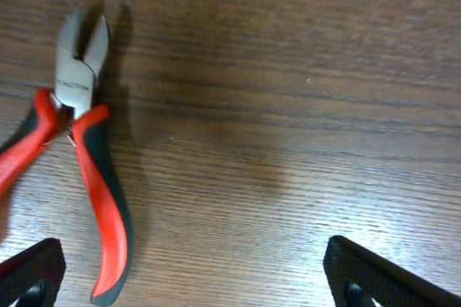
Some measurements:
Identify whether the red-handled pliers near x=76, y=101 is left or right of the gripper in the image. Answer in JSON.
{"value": "left"}
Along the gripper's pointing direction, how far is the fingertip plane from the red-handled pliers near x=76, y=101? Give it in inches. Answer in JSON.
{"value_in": 0.6}
